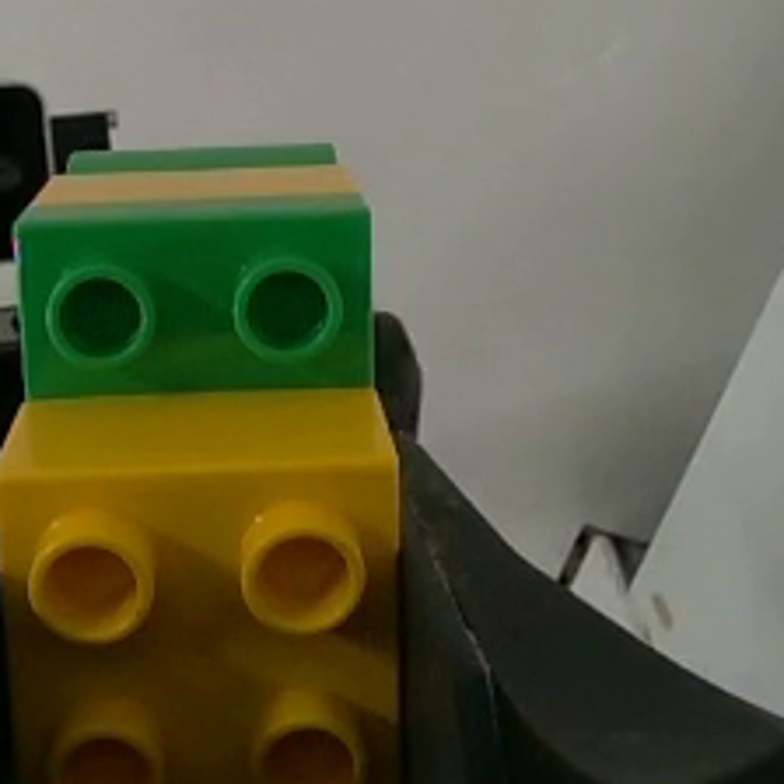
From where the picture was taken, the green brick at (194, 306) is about 5 inches away.
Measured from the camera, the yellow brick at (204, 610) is 4 inches away.
